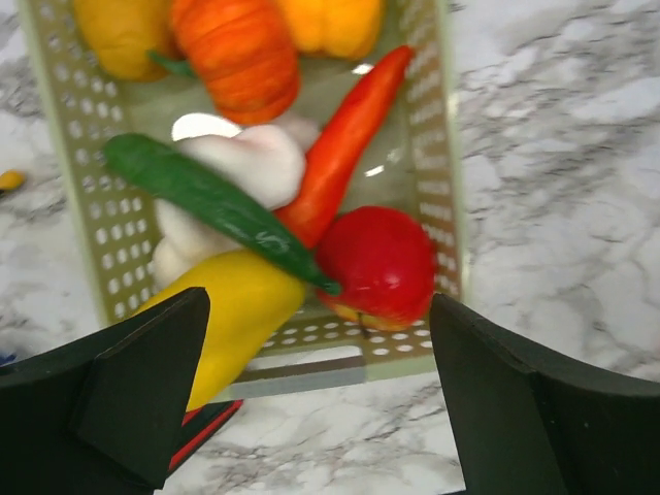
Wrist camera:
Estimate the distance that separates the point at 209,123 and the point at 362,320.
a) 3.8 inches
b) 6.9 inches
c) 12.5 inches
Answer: b
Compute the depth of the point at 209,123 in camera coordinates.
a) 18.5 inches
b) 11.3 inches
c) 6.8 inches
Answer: b
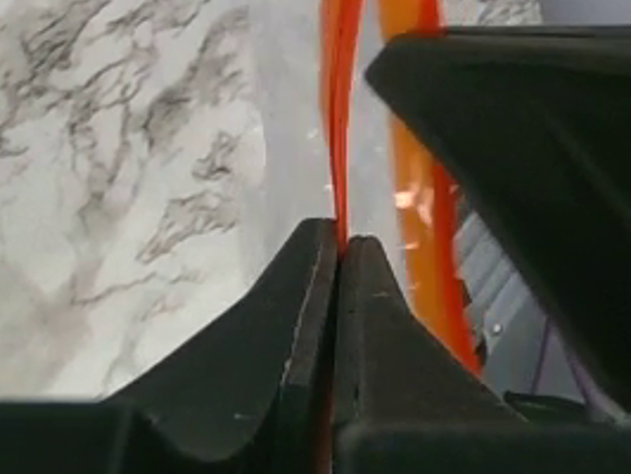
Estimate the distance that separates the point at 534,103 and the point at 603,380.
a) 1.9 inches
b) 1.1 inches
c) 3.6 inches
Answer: a
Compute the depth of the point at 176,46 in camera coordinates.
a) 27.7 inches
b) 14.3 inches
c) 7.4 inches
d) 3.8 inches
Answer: b
